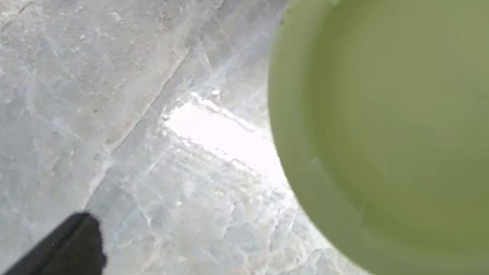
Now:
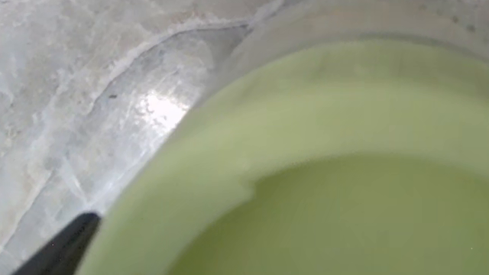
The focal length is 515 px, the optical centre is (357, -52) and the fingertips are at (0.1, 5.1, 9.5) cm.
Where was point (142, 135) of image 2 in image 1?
[255, 25]
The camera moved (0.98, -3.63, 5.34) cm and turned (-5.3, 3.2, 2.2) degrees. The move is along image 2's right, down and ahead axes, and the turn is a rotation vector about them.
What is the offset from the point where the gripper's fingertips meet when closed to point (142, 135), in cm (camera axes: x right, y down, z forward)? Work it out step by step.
In image 1: (255, 25)
Lens distortion: small
With the camera's turn undone = (255, 25) rotated by (5.3, -3.2, -2.2) degrees = (228, -18)
Parallax in y = -18 − 135 = -153 px
Pixels from centre = -18 − (-52) = 34 px
Depth = (focal length × move down − pixels from centre × move ahead) / parallax = (515 × (-3.63) − 34 × 5.34) / (-153) = (-1869.45 − 181.56) / (-153) = -2051.01 / (-153) = 13.4 cm
Right of the camera ≈ -5.6 cm
Down from the camera ≈ 4.5 cm
Offset = (right, down, depth) − fingertips = (-5.6, 4.5, 13.4) − (0.1, 5.1, 9.5) = (-5.7, -0.6, 3.9) cm
Would closing now pinch that exact spot? no
